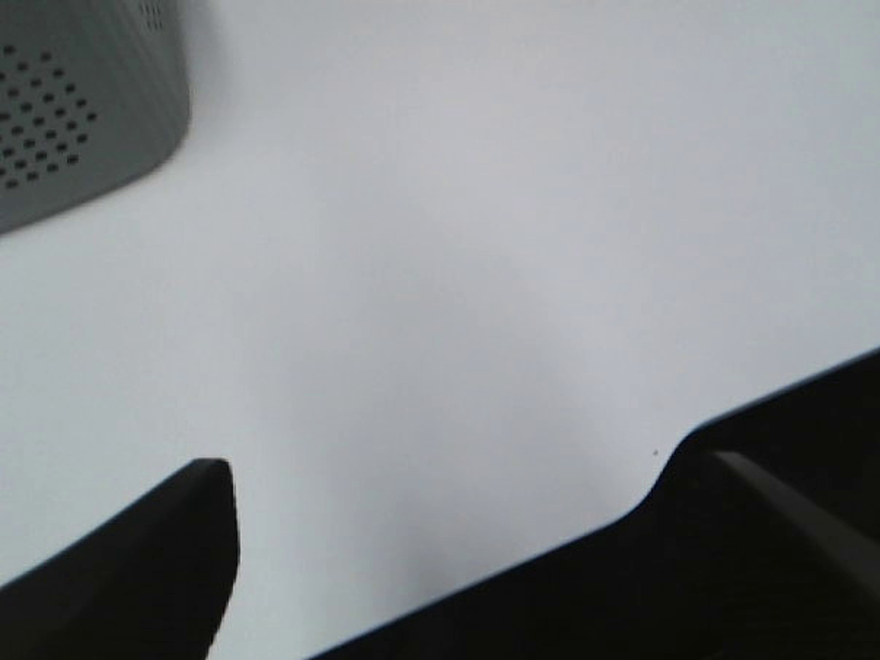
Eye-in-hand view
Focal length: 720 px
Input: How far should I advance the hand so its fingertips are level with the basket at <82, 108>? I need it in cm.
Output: I'd say 25.6 cm.
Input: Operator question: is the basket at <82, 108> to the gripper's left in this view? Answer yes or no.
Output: yes
